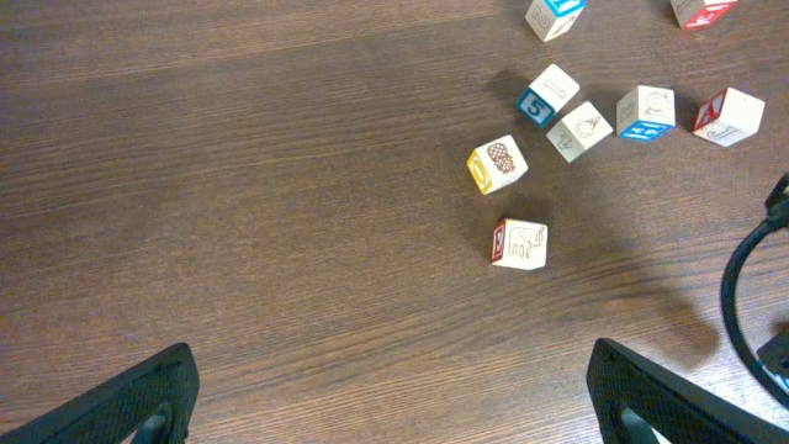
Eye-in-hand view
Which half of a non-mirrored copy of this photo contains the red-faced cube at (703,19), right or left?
Right.
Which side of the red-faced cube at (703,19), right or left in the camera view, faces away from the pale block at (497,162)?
Right.
